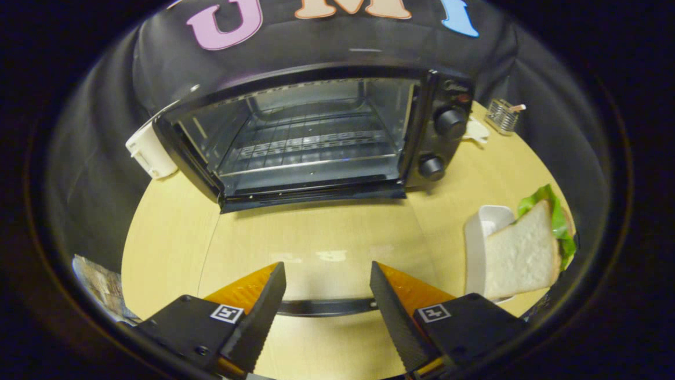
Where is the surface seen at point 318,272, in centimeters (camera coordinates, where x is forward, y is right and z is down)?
(19.5, -2.2, 10.7)

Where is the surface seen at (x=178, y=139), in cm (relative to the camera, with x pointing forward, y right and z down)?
(14.4, -17.1, -6.3)

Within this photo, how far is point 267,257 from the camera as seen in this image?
21.2 cm

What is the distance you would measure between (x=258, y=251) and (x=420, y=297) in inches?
7.97

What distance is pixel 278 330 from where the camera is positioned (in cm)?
14.2

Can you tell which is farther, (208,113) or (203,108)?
(208,113)

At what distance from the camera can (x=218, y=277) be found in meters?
0.190

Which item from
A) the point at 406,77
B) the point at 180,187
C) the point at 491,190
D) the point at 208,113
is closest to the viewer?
the point at 406,77

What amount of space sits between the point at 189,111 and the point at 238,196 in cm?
14.7

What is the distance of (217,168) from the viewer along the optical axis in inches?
8.47

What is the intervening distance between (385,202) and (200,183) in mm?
253

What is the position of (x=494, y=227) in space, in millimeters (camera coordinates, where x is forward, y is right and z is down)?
(201, 230, 61)

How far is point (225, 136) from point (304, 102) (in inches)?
7.83

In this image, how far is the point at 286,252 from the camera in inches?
8.56

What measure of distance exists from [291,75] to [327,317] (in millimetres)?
255

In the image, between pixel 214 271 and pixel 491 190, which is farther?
pixel 491 190

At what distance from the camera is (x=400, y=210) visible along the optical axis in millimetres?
251

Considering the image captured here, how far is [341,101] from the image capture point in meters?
0.363

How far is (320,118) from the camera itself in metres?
0.338

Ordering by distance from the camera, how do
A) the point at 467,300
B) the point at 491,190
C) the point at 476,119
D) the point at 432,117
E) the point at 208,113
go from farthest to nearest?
the point at 476,119
the point at 491,190
the point at 208,113
the point at 432,117
the point at 467,300

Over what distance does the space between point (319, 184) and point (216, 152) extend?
5.92 inches

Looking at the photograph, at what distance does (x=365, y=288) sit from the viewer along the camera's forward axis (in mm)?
176

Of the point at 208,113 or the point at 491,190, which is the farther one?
the point at 491,190
